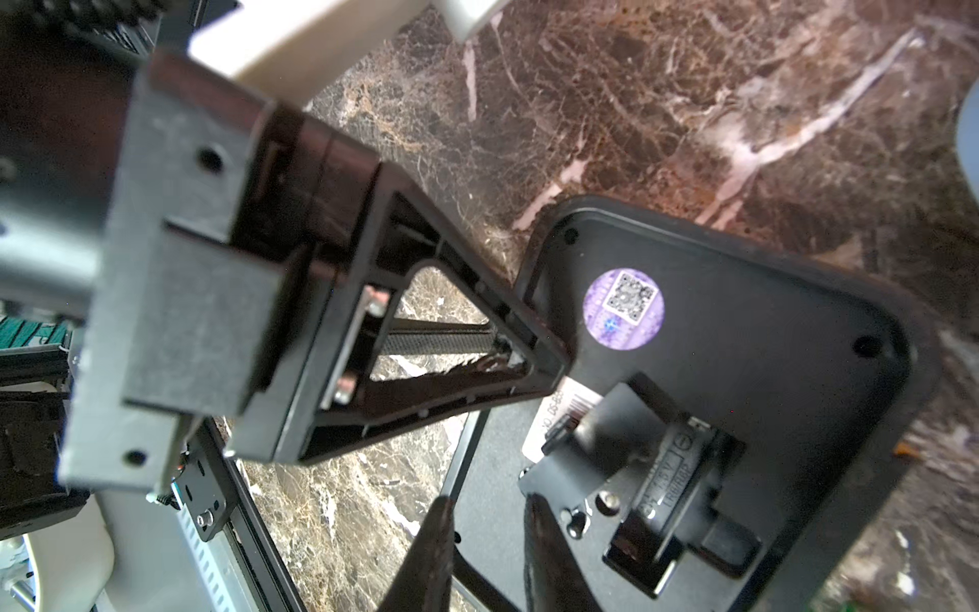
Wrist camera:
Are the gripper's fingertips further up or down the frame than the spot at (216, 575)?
up

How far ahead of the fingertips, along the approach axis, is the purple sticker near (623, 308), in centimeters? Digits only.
3.2

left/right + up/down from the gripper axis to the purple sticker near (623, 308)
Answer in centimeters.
right by 4.2 and up by 4.2

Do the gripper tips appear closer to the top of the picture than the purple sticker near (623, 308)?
no

